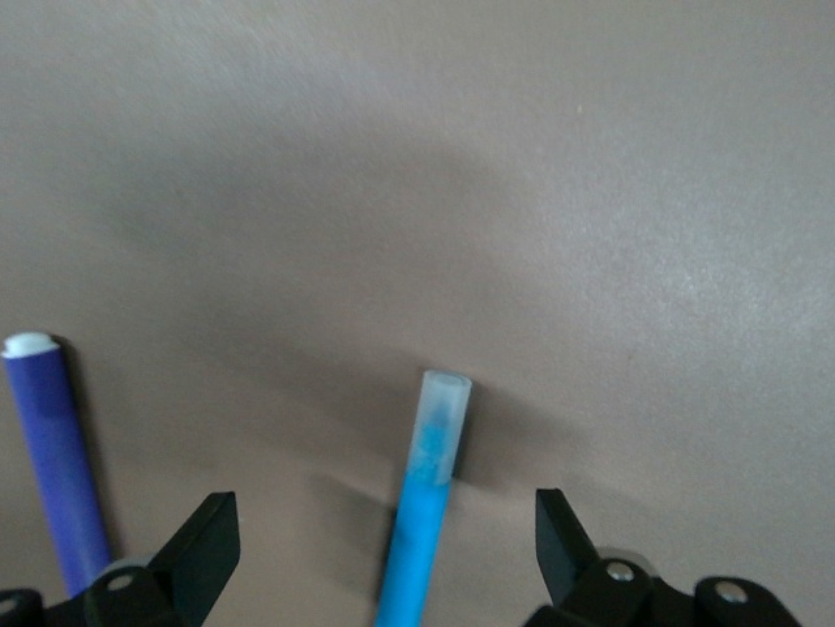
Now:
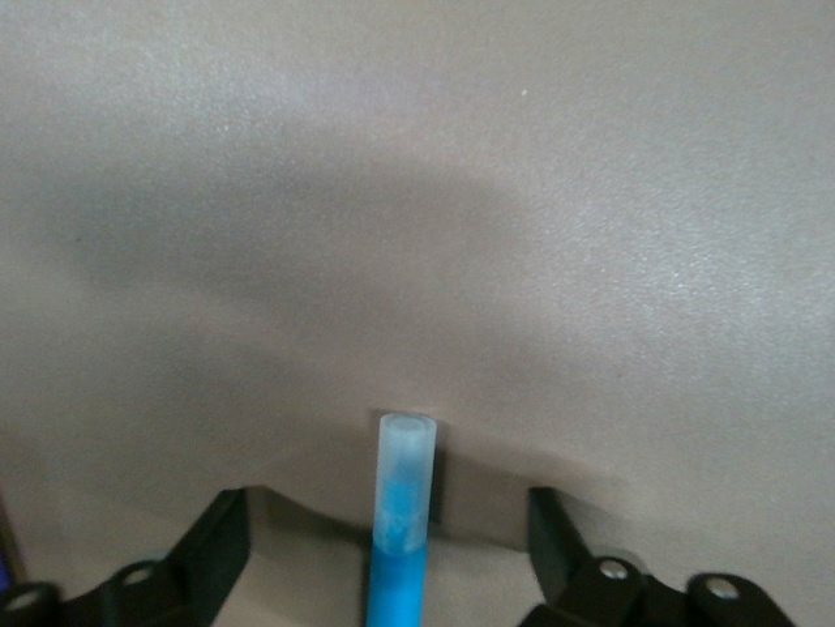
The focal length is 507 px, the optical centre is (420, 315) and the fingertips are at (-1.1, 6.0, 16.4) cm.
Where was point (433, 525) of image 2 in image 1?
[457, 468]
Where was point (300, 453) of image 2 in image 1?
[350, 395]
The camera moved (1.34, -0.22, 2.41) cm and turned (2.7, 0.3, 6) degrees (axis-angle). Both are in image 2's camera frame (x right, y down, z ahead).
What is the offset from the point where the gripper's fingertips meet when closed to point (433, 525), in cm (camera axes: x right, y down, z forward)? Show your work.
In image 1: (457, 468)
Lens distortion: small
With the camera's turn undone = (457, 468) rotated by (-2.7, -0.3, -6) degrees = (472, 490)
Shift in x = 472 - 433 = 39 px
Pixels from centre = 472 - 420 = 52 px
Depth = (focal length × move right - pixels from centre × move ahead) / shift = (507 × 1.34 - 52 × 2.41) / 39 = (679.38 - 125.32) / 39 = 554.06 / 39 = 14.2 cm
Right of the camera = (x - centre x) × depth / focal length = (433 - 420) × 14.2 / 507 = 0.4 cm
Down from the camera = (y - centre y) × depth / focal length = (525 - 315) × 14.2 / 507 = 5.9 cm
Offset = (right, down, depth) - fingertips = (0.4, 5.9, 14.2) - (-1.1, 6.0, 16.4) = (1.5, -0.1, -2.2) cm
Between the fingers? yes
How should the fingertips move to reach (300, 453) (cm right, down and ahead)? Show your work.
In image 1: (350, 395)
Lens distortion: small
With the camera's turn undone = (350, 395) rotated by (-2.7, -0.3, -6) degrees = (357, 427)
Shift in x = 357 - 300 = 57 px
Pixels from centre = 357 - 420 = -63 px
Depth = (focal length × move right - pixels from centre × move ahead) / shift = (507 × 1.34 - (-63) × 2.41) / 57 = (679.38 - (-151.83)) / 57 = 831.21 / 57 = 14.6 cm
Right of the camera = (x - centre x) × depth / focal length = (300 - 420) × 14.6 / 507 = -3.5 cm
Down from the camera = (y - centre y) × depth / focal length = (453 - 315) × 14.6 / 507 = 4.0 cm
Offset = (right, down, depth) - fingertips = (-3.5, 4.0, 14.6) - (-1.1, 6.0, 16.4) = (-2.4, -2.0, -1.8) cm
Between the fingers? no
